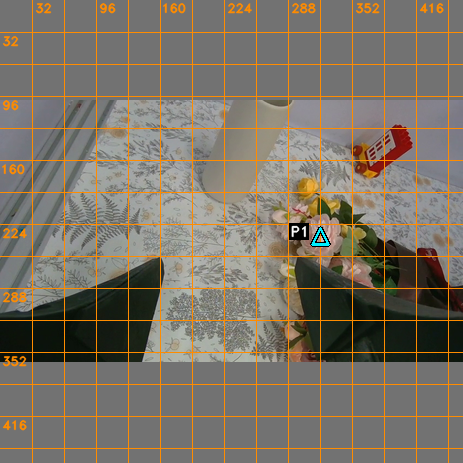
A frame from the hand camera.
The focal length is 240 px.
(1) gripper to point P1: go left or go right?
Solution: right
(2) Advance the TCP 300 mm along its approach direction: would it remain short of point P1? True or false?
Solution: False.
